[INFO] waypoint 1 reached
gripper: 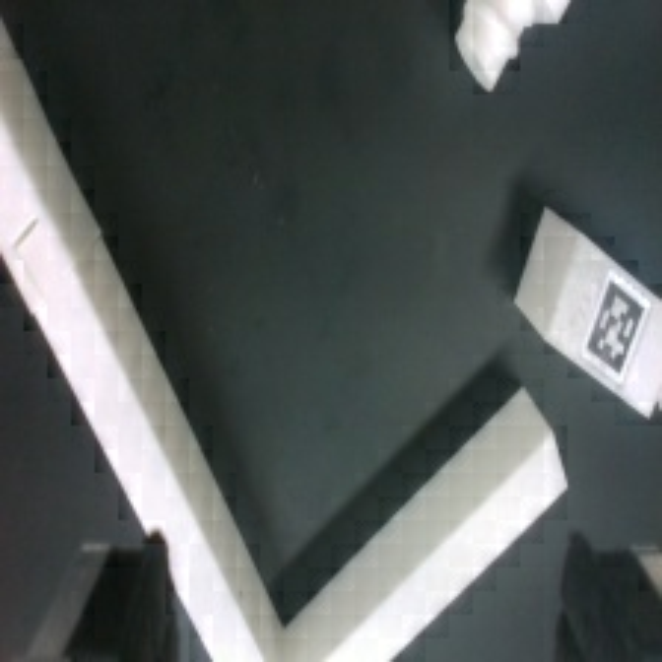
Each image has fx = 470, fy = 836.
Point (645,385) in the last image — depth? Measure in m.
I'd say 0.222 meters.
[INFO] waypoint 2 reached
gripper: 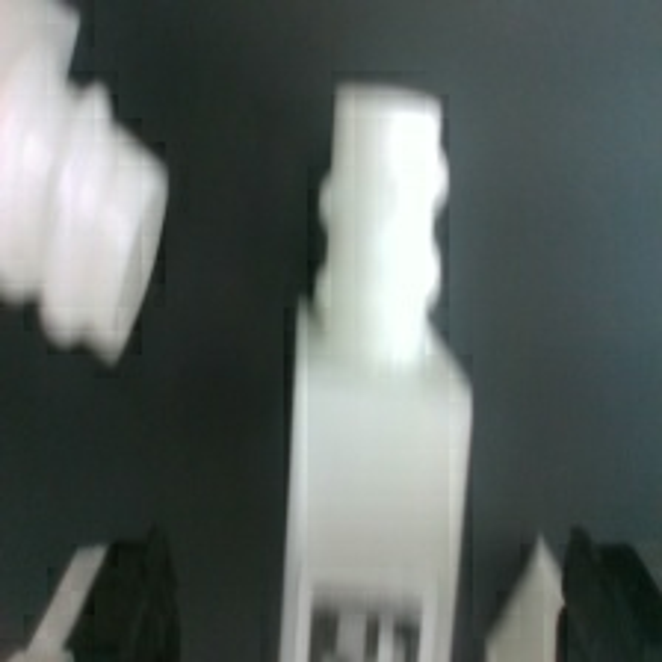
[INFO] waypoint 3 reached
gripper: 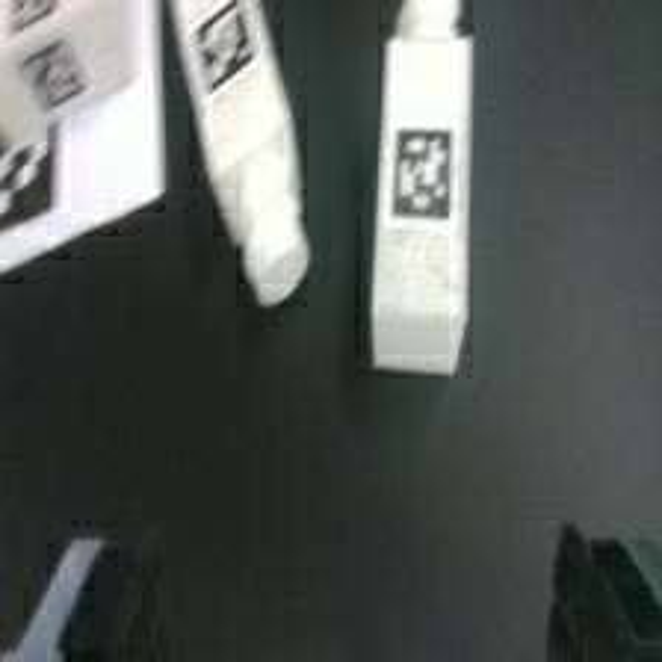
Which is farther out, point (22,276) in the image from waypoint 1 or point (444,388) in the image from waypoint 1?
It's point (444,388) in the image from waypoint 1.
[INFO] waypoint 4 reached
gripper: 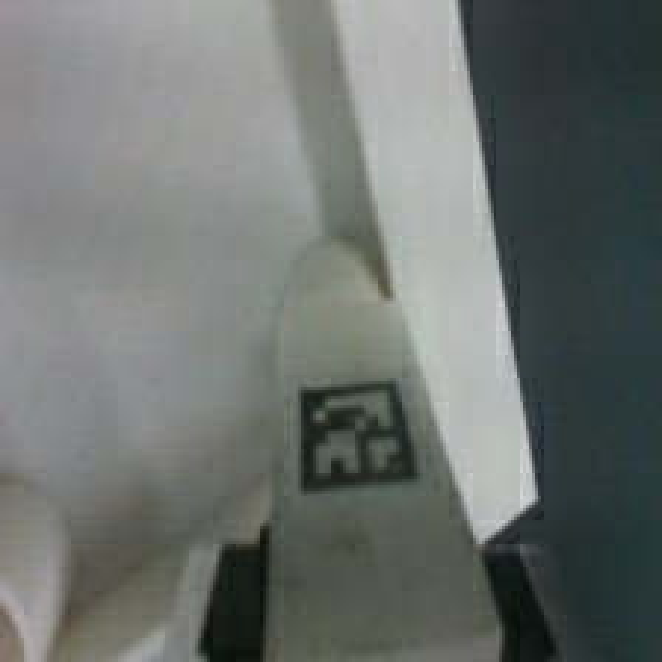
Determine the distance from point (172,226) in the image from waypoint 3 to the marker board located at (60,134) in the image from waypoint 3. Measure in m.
Straight line: 0.067 meters.
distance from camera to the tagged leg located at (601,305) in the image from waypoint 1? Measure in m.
It's roughly 0.211 meters from the lens.
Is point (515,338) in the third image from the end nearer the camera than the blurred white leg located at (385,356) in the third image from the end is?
No.
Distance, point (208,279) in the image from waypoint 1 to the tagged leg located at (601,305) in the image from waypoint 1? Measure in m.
Looks like 0.178 meters.
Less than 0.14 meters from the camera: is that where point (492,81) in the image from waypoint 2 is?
Yes.
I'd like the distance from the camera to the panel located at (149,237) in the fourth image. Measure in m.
0.141 meters, roughly.
